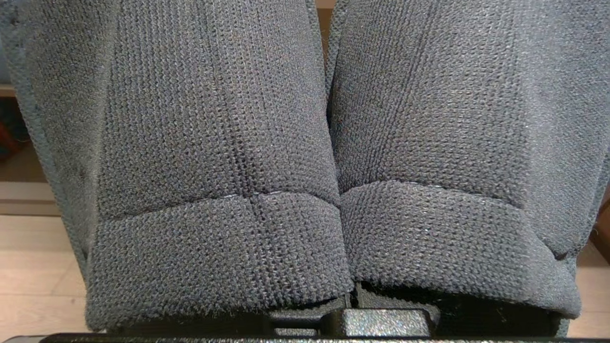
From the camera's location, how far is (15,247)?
86.7cm

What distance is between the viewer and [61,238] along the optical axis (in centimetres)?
88.7

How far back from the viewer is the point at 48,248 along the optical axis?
2.831ft

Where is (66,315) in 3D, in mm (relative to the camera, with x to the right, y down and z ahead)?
(-573, 339, 727)

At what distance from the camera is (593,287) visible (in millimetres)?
784

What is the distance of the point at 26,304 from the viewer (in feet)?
2.448

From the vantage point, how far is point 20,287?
2.551ft

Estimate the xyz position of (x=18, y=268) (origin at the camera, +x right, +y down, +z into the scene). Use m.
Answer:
(-0.770, 0.257, 0.816)

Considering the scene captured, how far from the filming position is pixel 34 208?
92.2cm

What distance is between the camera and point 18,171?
0.988 metres

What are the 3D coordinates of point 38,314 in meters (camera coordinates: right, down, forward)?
(-0.641, 0.337, 0.729)

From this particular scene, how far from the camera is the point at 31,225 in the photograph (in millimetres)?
924
